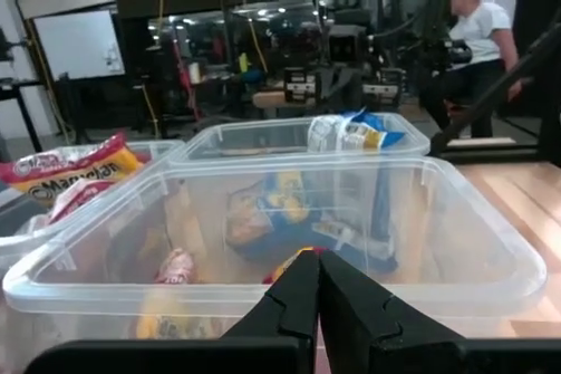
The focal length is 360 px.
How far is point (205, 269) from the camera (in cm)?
37.8
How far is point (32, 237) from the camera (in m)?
0.225
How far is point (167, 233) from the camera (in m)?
0.331
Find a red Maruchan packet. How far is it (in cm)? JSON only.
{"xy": [41, 174], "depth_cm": 34.2}
